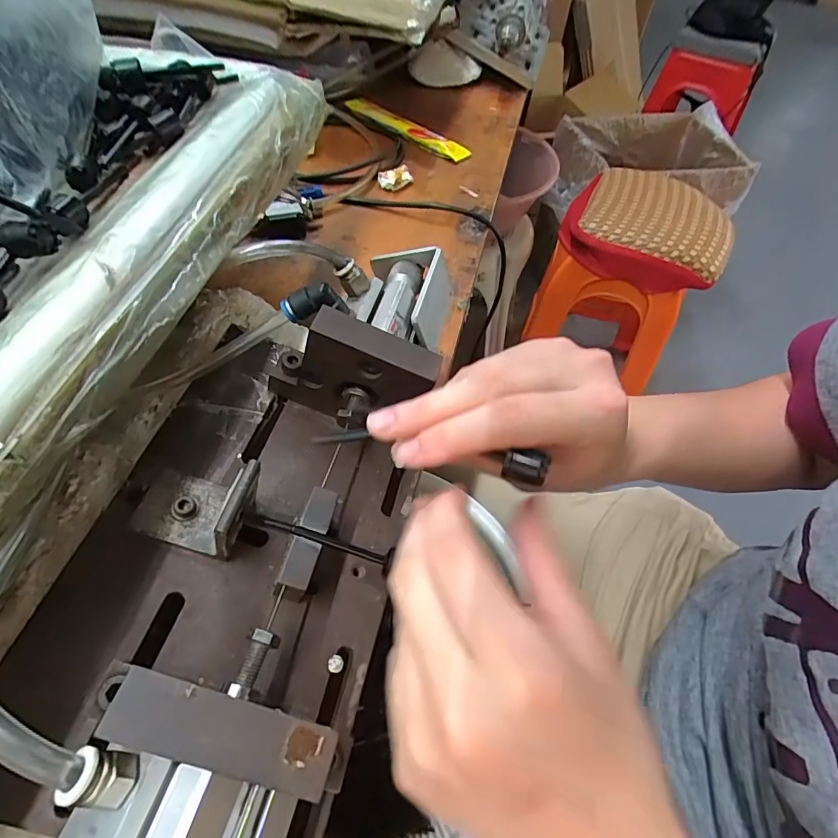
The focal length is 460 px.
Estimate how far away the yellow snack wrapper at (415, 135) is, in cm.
62.6
